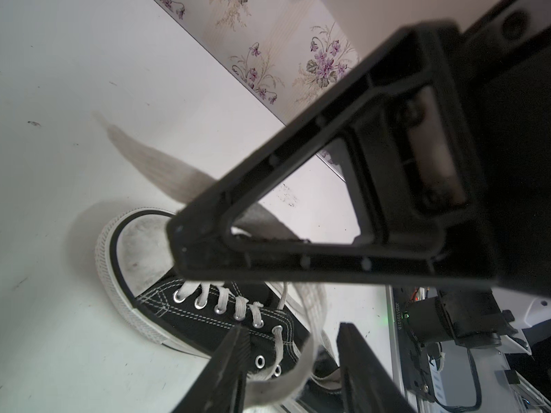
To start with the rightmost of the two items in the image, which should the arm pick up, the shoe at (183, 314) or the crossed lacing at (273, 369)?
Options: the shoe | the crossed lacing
the crossed lacing
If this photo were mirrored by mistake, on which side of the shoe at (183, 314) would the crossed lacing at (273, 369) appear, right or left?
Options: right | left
left
